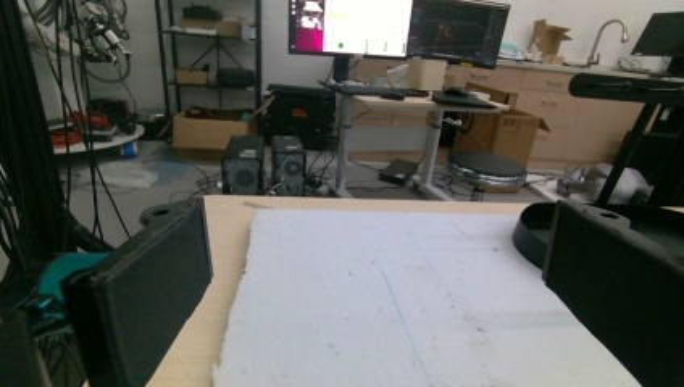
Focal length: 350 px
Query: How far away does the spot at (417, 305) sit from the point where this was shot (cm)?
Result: That's 31 centimetres.
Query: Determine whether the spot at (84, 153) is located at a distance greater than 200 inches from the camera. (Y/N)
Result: N.
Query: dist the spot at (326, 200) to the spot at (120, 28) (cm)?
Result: Close to 310 centimetres.
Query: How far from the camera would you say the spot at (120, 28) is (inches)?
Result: Roughly 108 inches.
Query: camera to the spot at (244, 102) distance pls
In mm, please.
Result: Close to 3179 millimetres.
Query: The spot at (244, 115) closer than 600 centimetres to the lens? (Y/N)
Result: Y.
